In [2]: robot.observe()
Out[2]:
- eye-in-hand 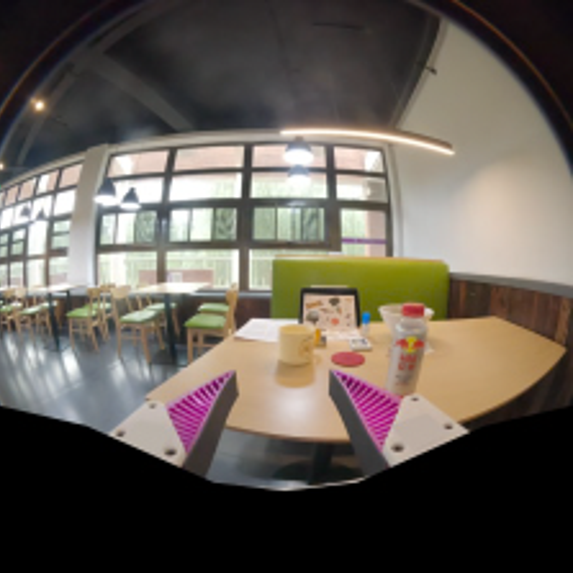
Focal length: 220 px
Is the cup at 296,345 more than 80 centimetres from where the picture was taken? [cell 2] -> no
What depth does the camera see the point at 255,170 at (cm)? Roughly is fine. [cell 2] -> 309 centimetres
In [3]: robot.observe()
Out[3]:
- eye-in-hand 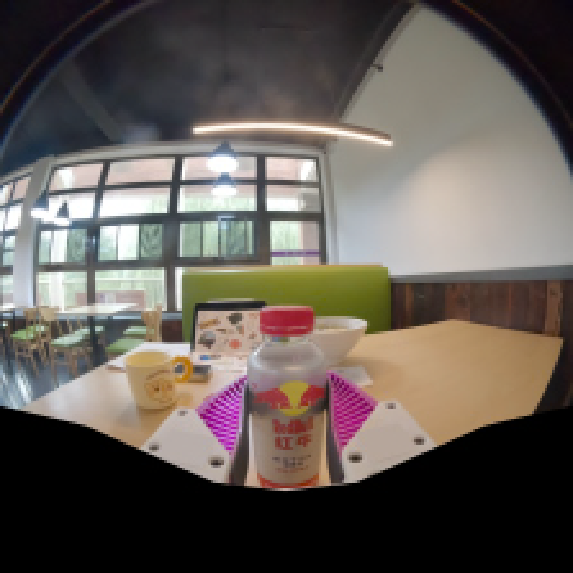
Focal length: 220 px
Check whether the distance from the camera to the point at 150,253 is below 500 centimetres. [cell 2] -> yes
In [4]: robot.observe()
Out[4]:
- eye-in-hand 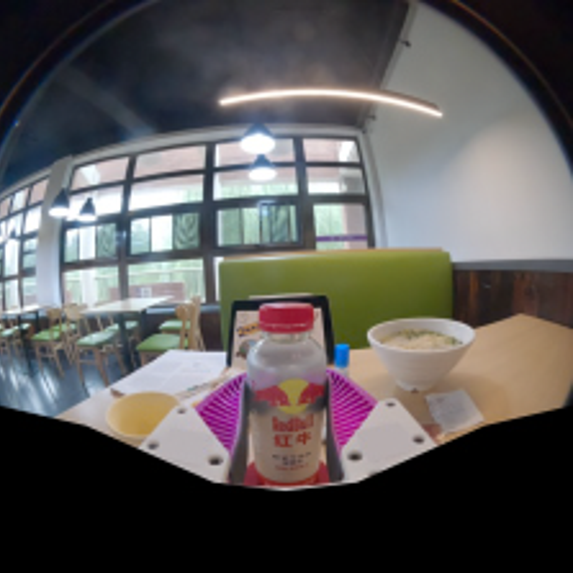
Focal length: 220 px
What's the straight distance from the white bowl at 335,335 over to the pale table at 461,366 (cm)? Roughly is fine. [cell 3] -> 32 centimetres
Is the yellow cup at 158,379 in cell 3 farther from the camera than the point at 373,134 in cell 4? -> no
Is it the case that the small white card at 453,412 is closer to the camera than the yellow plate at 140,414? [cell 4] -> no
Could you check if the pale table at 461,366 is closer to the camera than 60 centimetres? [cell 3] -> yes
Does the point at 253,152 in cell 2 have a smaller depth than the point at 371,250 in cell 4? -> no
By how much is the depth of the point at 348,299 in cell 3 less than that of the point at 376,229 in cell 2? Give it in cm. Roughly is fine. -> 187 centimetres
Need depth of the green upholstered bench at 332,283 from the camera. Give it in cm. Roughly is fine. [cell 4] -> 107 centimetres
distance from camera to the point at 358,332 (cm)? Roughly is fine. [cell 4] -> 106 centimetres
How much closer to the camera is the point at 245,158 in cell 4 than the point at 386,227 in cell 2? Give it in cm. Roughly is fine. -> 43 centimetres
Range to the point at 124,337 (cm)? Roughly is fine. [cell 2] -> 240 centimetres
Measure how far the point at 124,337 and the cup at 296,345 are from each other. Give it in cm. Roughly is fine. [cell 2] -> 297 centimetres
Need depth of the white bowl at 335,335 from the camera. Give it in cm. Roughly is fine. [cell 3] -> 45 centimetres
